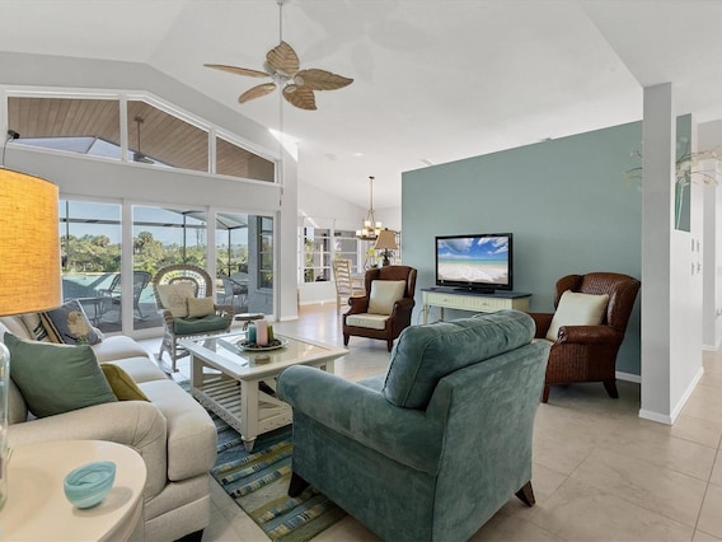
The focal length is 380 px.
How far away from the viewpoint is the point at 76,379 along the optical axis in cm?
142

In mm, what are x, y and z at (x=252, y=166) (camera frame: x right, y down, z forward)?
(-1877, -1811, 6573)

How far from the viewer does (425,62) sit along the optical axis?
4.06 m

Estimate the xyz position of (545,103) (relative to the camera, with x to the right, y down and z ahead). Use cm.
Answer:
(216, -196, 450)

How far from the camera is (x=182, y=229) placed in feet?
19.3

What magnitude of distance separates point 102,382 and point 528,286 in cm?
432

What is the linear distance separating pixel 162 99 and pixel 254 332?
4279mm

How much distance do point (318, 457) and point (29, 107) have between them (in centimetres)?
552

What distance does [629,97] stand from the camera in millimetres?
4290

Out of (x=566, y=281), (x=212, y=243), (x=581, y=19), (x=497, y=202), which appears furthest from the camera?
(x=212, y=243)

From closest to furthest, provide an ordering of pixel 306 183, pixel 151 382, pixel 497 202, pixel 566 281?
pixel 151 382
pixel 566 281
pixel 497 202
pixel 306 183

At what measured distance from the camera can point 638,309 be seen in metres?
3.76

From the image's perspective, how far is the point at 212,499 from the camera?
1.89 meters

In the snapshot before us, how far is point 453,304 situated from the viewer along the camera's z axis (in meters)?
4.79

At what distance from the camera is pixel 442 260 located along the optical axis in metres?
5.16

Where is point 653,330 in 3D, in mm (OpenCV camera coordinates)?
(2168, 437, 2858)

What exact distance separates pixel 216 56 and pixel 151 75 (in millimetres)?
1301

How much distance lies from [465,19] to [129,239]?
16.2ft

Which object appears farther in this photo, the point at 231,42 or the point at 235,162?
the point at 235,162

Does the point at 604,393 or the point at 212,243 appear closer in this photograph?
the point at 604,393

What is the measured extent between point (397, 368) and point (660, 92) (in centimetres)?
300

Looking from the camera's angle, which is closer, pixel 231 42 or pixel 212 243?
pixel 231 42

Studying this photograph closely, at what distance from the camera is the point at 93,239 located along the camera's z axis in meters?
5.11
